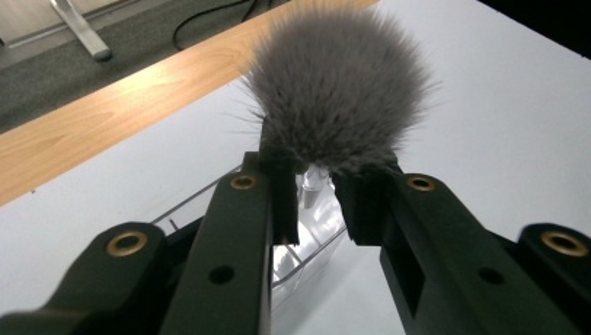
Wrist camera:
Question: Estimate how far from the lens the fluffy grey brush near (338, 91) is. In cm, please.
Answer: Estimated at 8.3 centimeters.

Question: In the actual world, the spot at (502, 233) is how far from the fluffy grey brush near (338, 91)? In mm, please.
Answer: Roughly 266 millimeters in a straight line.

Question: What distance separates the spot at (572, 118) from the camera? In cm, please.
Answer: About 35.4 centimeters.

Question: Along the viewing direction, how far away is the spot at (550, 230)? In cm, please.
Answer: Its depth is about 6.6 centimeters.

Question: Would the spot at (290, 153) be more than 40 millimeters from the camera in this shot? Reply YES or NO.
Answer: YES

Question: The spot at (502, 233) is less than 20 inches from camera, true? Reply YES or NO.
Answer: YES

